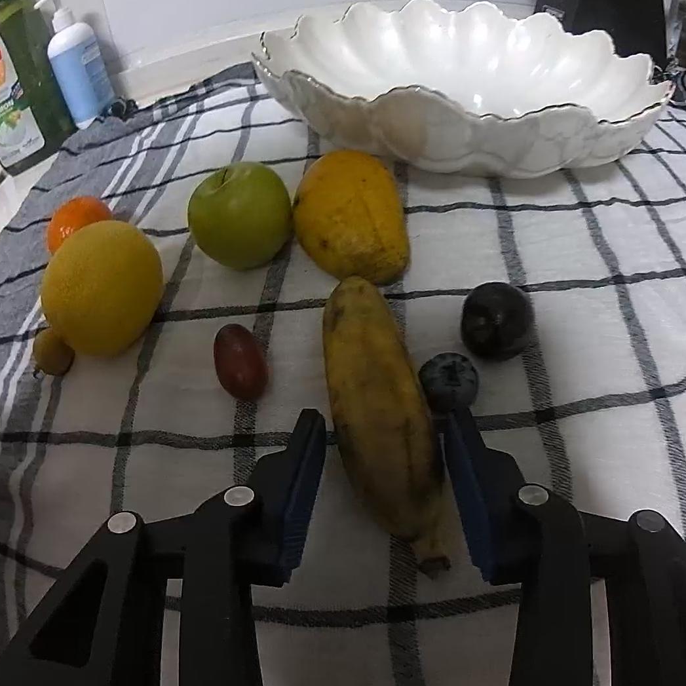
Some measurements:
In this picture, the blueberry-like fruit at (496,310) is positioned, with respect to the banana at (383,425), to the right.
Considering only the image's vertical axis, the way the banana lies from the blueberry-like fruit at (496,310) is down.
